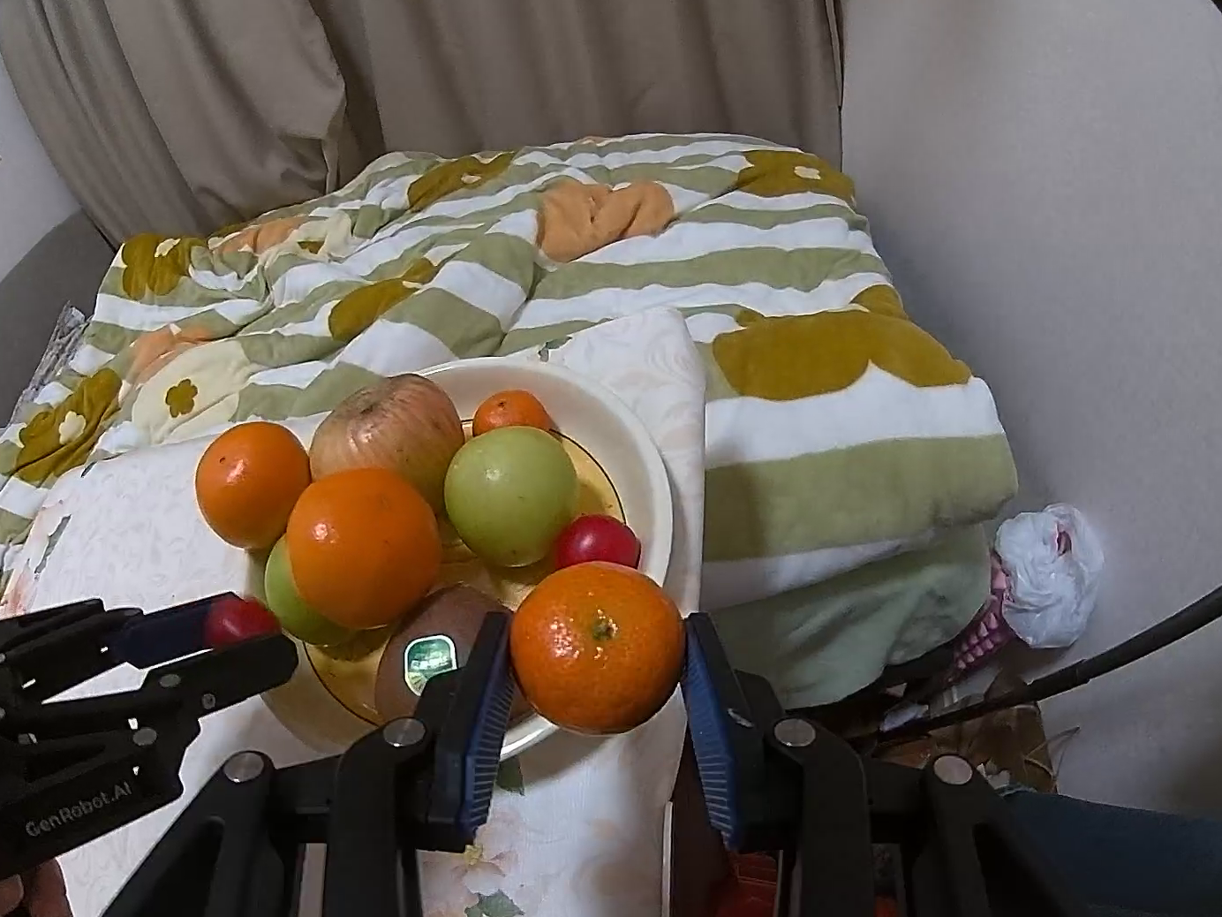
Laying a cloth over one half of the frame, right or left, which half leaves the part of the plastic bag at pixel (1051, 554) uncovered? Left.
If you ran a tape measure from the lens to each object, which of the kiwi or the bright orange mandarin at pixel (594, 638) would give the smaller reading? The bright orange mandarin.
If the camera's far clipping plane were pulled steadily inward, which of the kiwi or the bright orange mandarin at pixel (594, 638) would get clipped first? The kiwi.
